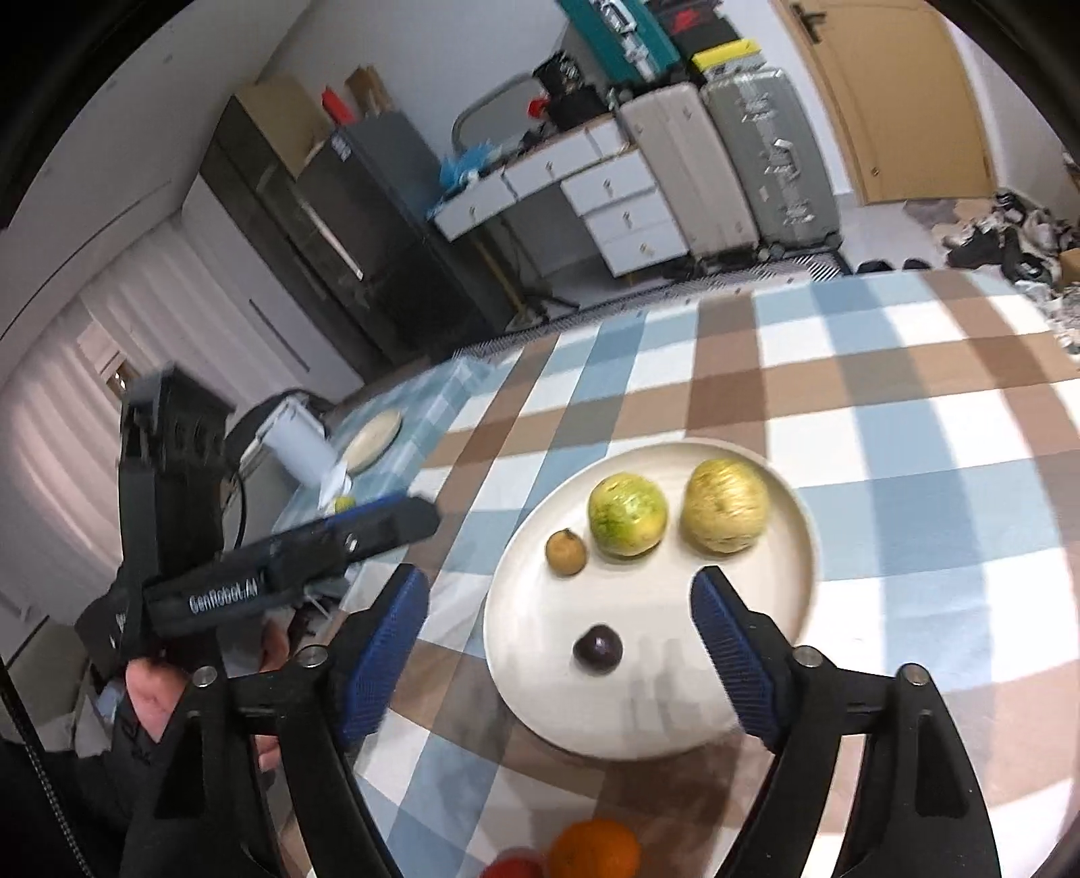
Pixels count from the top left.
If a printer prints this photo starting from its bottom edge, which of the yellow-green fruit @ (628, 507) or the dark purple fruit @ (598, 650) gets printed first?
the dark purple fruit
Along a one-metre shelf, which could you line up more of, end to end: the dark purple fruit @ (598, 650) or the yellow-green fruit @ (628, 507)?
the dark purple fruit
